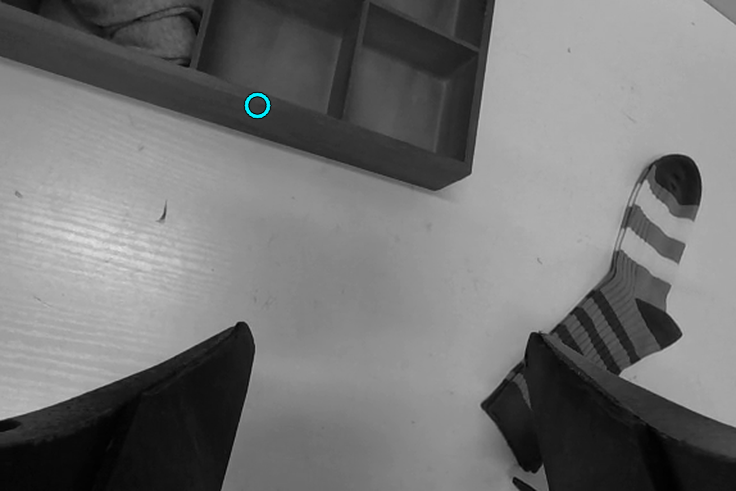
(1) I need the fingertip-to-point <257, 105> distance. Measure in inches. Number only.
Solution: 7.5
